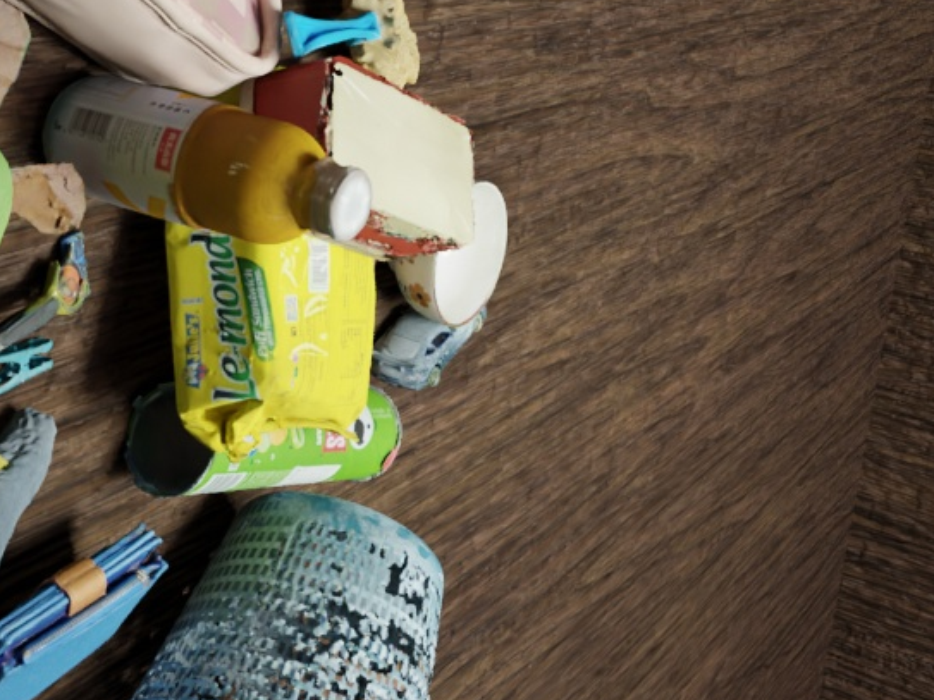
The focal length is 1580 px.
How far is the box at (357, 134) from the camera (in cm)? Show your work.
Edge pixels: (299, 62), (458, 248)
Real size across the view ≈ 14.3 cm
Size in pixels = √((458 - 299)² + (248 - 62)²) = 245 px
Distance = focal length × real size / size in pixels = 1580 × 14.3 / 245 = 92.2 cm
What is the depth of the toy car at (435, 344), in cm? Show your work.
Edge pixels: (374, 377), (483, 308)
Real size across the view ≈ 10.0 cm
Size in pixels = √((483 - 374)² + (377 - 308)²) = 129 px
Distance = focal length × real size / size in pixels = 1580 × 10.0 / 129 = 122.5 cm
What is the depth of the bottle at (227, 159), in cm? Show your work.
Edge pixels: (45, 123), (371, 206)
Real size across the view ≈ 17.6 cm
Size in pixels = √((371 - 45)² + (206 - 123)²) = 336 px
Distance = focal length × real size / size in pixels = 1580 × 17.6 / 336 = 82.8 cm
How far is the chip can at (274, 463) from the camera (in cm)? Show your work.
Edge pixels: (125, 439), (400, 439)
Real size across the view ≈ 18.3 cm
Size in pixels = 400 - 125 = 275 px
Distance = focal length × real size / size in pixels = 1580 × 18.3 / 275 = 105.1 cm
